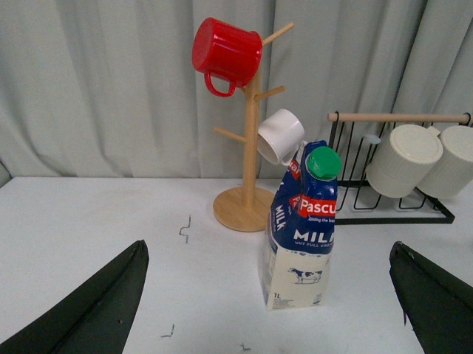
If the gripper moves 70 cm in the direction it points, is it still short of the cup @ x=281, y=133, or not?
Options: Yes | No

No

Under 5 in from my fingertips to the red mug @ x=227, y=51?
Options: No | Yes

No

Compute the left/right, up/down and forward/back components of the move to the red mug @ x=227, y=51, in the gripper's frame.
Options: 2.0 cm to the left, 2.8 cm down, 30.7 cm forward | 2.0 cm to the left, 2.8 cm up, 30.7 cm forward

2.0 cm to the left, 2.8 cm up, 30.7 cm forward

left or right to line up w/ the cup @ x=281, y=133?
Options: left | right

right

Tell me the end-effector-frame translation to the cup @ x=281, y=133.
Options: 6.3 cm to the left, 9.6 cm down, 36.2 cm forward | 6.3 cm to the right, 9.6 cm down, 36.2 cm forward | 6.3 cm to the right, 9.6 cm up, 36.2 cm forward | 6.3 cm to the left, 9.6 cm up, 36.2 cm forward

6.3 cm to the right, 9.6 cm down, 36.2 cm forward

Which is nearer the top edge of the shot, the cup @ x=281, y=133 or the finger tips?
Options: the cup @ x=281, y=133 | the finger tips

the cup @ x=281, y=133

